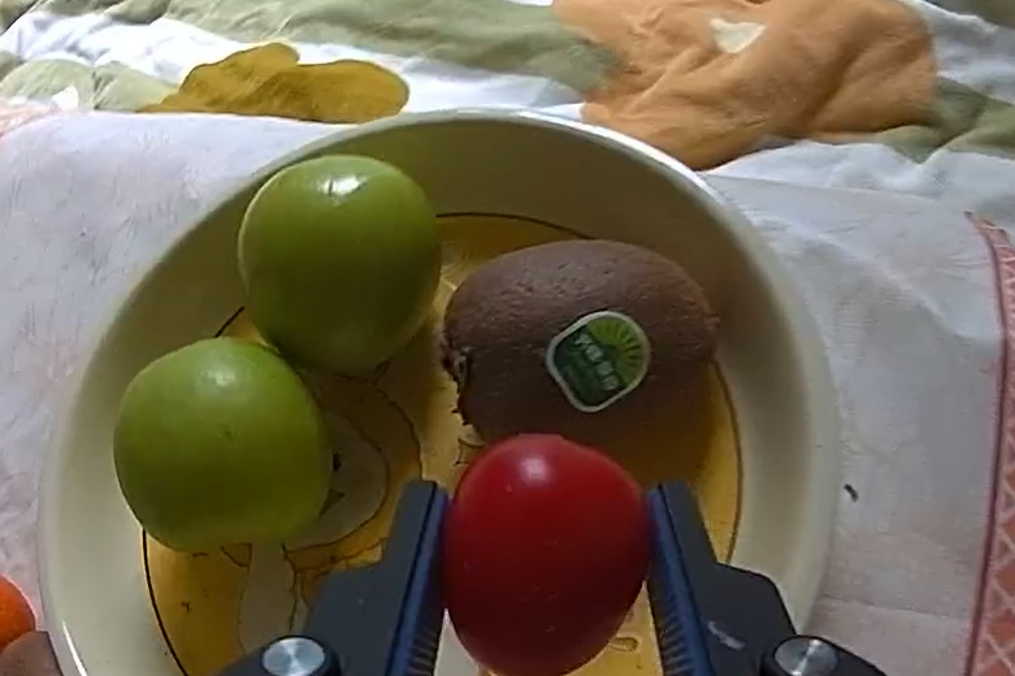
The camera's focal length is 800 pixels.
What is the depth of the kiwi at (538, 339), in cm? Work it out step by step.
Actual span ≈ 6.1 cm
Opposite edges: (440, 341), (716, 337)
Span in the image = √((716 - 440)² + (341 - 337)²) = 276 px
Distance from the camera = focal length · actual span / span in the image = 800 · 6.1 / 276 = 17.7 cm
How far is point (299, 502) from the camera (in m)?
0.170
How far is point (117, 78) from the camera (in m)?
0.669
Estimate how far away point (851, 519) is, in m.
0.177
